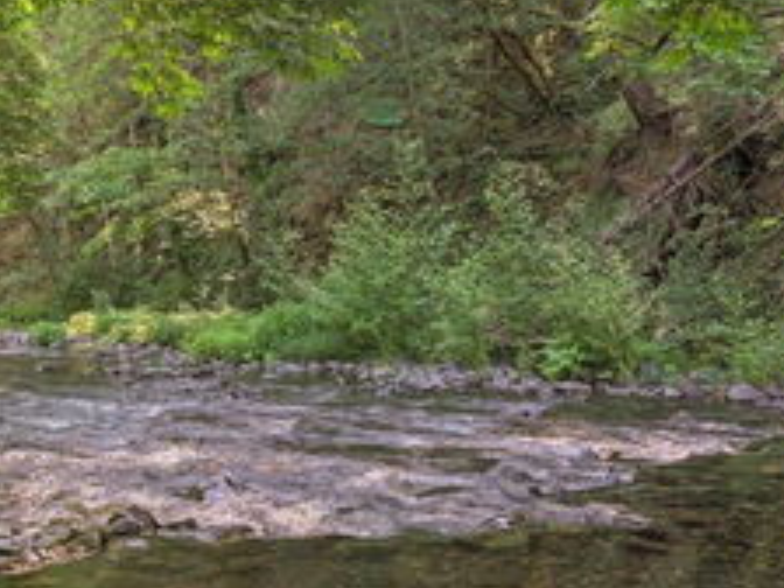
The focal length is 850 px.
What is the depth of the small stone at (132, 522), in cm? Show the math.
Endpoints: (107, 526), (156, 517)
Physical size: about 30.0 cm
Apparent size = sqrt((156 - 107)^2 + (526 - 517)^2) = 50 px
Distance = focal length * physical size / apparent size = 850 * 30.0 / 50 = 510.0 cm
